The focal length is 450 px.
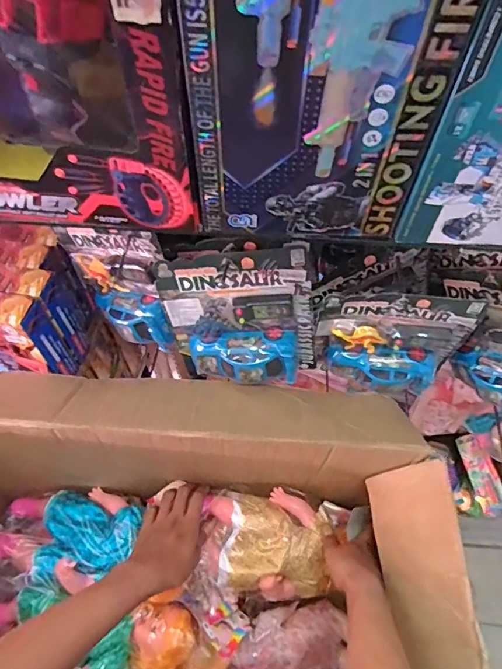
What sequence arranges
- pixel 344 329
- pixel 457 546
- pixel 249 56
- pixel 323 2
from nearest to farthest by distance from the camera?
1. pixel 323 2
2. pixel 249 56
3. pixel 457 546
4. pixel 344 329

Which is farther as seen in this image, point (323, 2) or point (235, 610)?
point (235, 610)

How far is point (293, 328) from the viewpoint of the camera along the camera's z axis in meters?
0.63

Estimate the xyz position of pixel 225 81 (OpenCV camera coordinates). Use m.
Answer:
(-0.018, -0.172, 0.308)

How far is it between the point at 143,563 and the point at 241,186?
462 mm

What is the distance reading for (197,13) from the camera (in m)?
0.27

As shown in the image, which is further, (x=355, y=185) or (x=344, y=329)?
(x=344, y=329)

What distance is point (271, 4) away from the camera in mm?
266

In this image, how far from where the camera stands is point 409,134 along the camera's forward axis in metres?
0.34

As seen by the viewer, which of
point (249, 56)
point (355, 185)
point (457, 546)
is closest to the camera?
point (249, 56)

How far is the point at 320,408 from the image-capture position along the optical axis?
644mm

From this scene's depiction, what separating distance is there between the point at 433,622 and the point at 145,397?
44.4 centimetres

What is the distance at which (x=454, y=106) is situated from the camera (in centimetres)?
31.8

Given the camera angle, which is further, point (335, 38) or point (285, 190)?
point (285, 190)

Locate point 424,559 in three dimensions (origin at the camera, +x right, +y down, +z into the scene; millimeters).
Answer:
(212, 275, 555)

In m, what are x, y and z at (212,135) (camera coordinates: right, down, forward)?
(-0.030, -0.152, 0.346)

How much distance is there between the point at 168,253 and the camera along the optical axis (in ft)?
1.91

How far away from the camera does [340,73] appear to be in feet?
0.99

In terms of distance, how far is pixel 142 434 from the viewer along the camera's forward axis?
0.56 m

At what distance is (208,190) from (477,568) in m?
1.46

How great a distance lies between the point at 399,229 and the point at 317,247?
1.143 ft

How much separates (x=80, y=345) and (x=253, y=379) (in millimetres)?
337

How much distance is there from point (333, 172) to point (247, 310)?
0.827 feet
